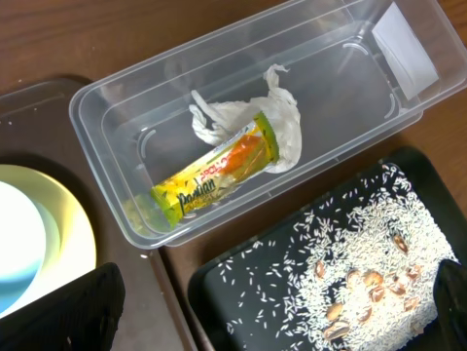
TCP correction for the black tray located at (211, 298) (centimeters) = 6.2 to the left, then 17.3 down
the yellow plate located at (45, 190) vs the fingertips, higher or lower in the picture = higher
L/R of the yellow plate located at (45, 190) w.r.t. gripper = left
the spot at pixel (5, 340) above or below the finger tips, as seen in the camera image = below
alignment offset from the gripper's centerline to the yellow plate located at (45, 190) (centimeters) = 21.7 to the left, then 6.6 down
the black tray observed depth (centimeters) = 31.5
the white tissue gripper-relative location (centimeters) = 0.3 to the right, then 0.1 up, then 25.1 forward
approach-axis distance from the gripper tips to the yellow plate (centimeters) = 19.0
